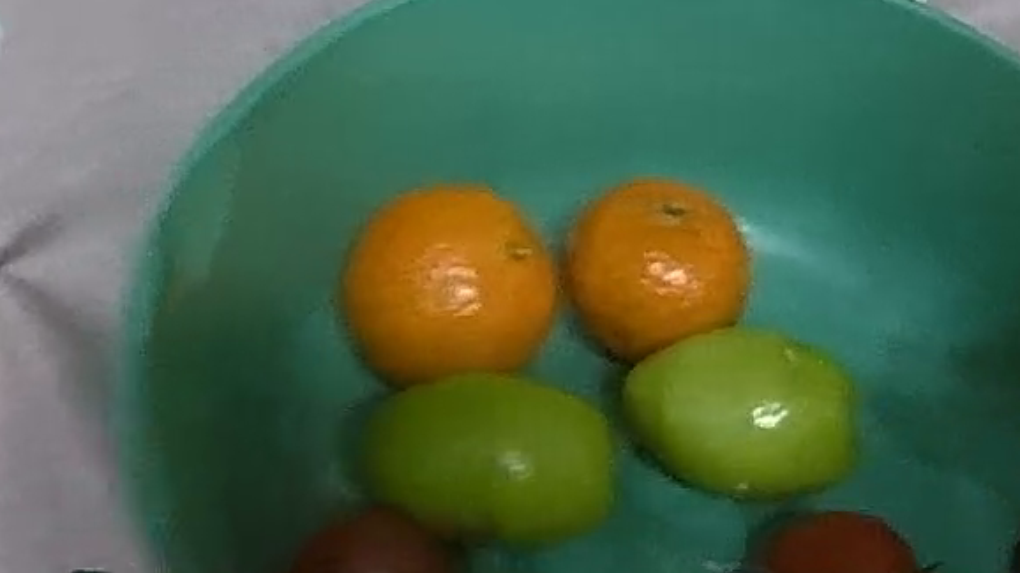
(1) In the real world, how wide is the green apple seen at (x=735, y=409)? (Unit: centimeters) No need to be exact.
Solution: 5
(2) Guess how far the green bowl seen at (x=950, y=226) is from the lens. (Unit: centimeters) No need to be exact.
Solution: 24
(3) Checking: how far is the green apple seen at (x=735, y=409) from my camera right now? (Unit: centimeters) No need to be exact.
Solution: 21
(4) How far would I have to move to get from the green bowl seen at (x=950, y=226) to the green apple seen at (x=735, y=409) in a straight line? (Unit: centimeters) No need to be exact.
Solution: 8
